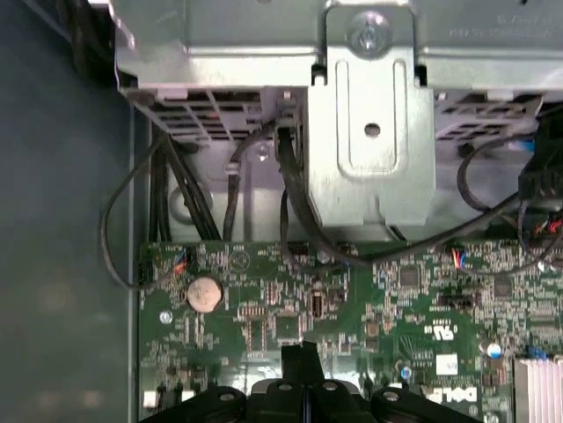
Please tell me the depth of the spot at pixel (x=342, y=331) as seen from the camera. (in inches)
8.2 in

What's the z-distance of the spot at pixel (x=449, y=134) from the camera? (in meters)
0.204 m

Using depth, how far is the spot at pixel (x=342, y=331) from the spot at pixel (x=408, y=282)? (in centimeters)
5.0 cm

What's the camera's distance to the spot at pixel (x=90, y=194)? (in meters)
0.160 m

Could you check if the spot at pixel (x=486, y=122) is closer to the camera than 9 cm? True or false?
false

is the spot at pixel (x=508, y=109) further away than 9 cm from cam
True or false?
true

